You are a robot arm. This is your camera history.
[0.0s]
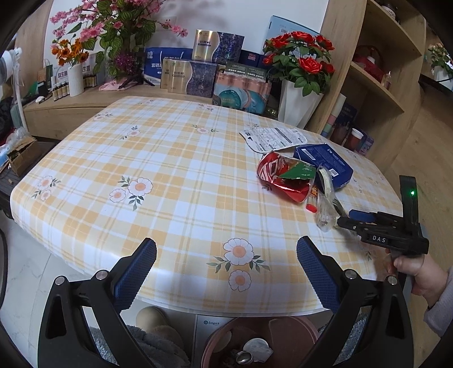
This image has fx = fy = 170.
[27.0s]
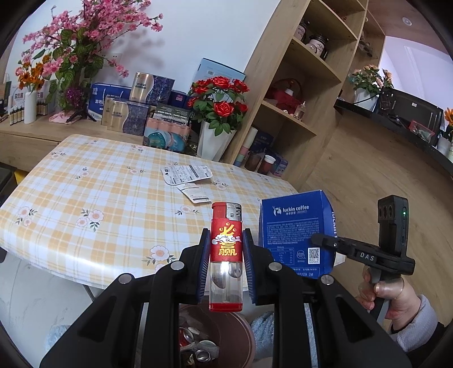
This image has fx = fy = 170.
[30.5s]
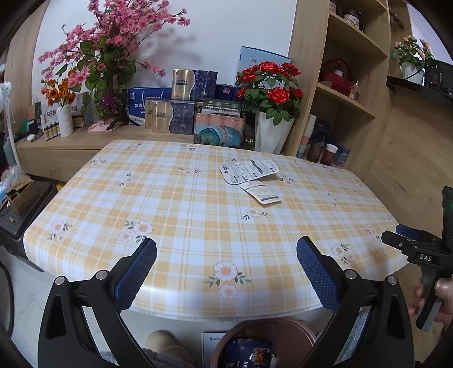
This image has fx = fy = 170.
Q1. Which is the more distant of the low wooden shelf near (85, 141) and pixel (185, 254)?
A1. low wooden shelf near (85, 141)

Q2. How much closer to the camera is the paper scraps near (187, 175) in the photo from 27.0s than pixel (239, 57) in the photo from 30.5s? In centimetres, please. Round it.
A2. 18

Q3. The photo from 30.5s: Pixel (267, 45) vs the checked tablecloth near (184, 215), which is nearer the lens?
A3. checked tablecloth near (184, 215)

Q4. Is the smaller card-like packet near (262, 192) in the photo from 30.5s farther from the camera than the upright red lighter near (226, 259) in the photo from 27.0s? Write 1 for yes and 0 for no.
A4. 1

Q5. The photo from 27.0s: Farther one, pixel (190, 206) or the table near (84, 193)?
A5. pixel (190, 206)

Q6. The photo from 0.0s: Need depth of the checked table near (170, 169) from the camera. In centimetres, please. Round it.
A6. 29

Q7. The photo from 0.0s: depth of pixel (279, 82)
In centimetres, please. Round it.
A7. 69

